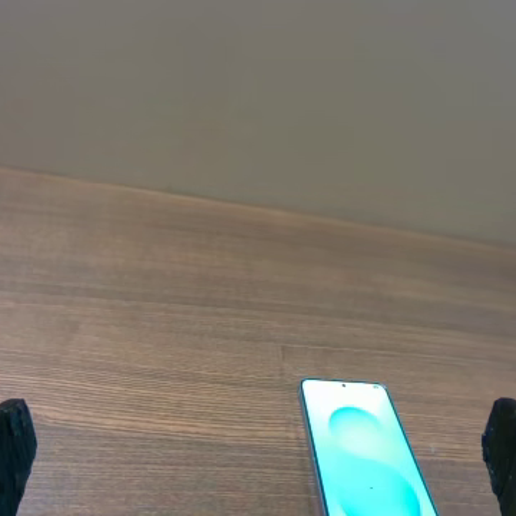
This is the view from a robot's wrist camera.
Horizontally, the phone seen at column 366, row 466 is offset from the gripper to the right.
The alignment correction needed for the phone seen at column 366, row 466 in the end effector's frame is 0.07m to the right and 0.18m down.
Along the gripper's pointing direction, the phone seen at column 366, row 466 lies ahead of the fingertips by 0.14m.
